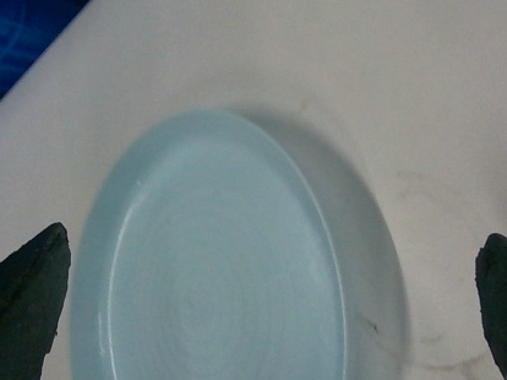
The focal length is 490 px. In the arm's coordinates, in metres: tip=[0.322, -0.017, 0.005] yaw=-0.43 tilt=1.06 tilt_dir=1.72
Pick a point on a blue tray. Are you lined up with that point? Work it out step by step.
Blue tray: at (219, 269)
Spot straight below the gripper: (445, 259)
Gap right in the picture ≈ -0.103 m
Gap up in the picture ≈ -0.003 m
Picture right, in the arm's axes = (cos(yaw), sin(yaw)) = (cos(-0.43), sin(-0.43)) = (0.909, -0.417)
Picture up, in the arm's axes = (-sin(yaw), cos(yaw)) = (0.417, 0.909)
Move = gap right · picture right + gap up · picture up = -0.103 · (0.909, -0.417) + (-0.003) · (0.417, 0.909) = (-0.095, 0.040) m
Goal = tip + move = (0.322, -0.017) + (-0.095, 0.040) = (0.227, 0.023) m
Length of the move = √((-0.095)² + 0.040²) = 0.103 m
Lined up (within 0.02 m)? 0.103 ≥ 0.02, so no
